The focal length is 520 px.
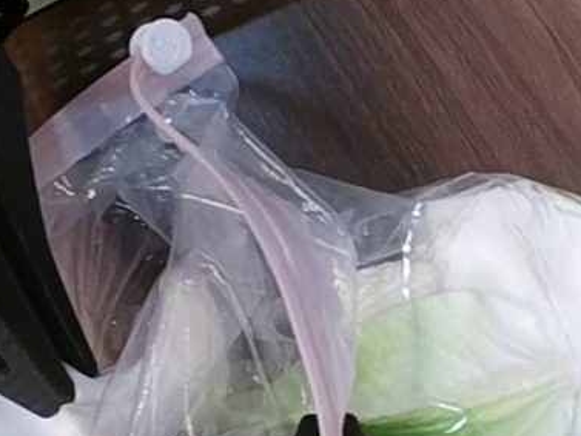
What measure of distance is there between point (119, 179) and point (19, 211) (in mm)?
94

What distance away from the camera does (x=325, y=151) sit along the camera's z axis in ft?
0.675

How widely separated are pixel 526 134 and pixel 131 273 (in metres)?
0.172

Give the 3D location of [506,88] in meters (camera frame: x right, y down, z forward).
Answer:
(0.095, -0.055, 0.211)

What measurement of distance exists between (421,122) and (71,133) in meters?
0.144

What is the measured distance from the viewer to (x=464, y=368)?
6.09 inches

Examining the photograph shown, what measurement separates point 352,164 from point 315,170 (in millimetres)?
15

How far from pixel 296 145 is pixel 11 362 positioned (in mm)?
137

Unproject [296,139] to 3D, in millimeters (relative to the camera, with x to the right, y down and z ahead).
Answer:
(2, -31, 207)

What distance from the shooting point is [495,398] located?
0.149 meters

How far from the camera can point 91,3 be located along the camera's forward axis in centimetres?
22.2

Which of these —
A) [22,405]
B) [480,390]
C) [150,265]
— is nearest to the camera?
[22,405]

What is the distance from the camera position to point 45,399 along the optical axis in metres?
0.110

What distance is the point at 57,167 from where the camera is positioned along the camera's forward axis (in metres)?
0.197

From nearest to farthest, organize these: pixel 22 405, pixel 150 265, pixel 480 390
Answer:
pixel 22 405
pixel 480 390
pixel 150 265

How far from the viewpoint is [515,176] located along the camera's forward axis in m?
0.197

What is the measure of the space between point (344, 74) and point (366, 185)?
4.9 cm

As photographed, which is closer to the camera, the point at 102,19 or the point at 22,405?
the point at 22,405

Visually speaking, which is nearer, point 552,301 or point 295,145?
point 552,301

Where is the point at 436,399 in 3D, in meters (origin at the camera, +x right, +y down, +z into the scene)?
(0.045, 0.057, 0.153)

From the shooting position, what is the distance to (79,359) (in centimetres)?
11.7

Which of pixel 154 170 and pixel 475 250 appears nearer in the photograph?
pixel 475 250

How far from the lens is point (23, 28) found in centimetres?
22.0
